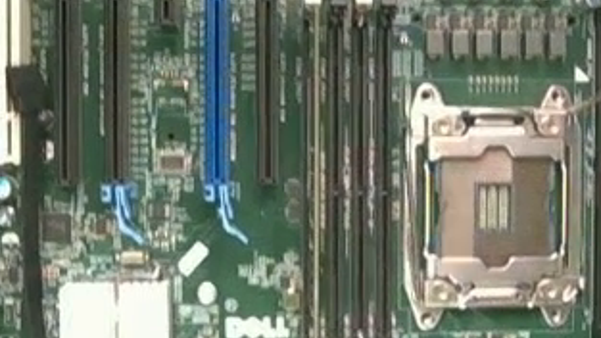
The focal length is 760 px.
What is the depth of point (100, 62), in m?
0.31
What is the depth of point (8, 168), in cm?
30.8
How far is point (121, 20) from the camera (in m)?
0.31
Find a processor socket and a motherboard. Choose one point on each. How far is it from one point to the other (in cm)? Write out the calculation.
Processor socket: pixel (496, 204), depth ≈ 32.0 cm
Motherboard: pixel (371, 118), depth ≈ 31.7 cm
Offset in the image plane ≈ 6.4 cm
Depth offset = 32.0 − 31.7 = 0.3 cm
Total distance = √(offset in the image plane² + depth offset²) = √(6.4² + 0.3²) = 6.4 cm
